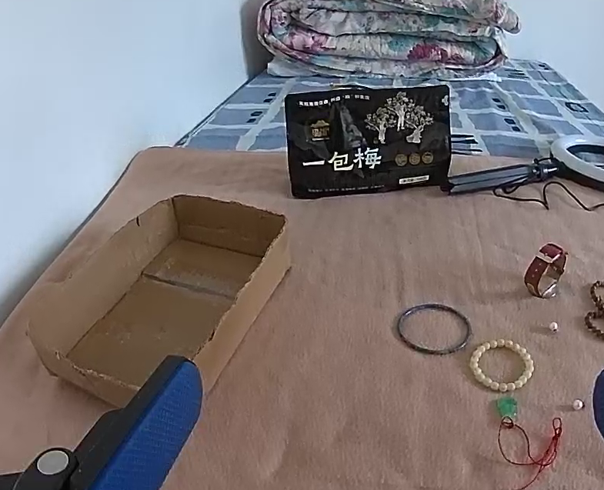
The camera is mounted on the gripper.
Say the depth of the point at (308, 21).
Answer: 122.9 centimeters
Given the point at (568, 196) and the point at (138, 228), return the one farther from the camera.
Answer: The point at (568, 196)
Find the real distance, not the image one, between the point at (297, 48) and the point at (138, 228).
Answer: 92.8 centimeters
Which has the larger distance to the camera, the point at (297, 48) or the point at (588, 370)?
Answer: The point at (297, 48)
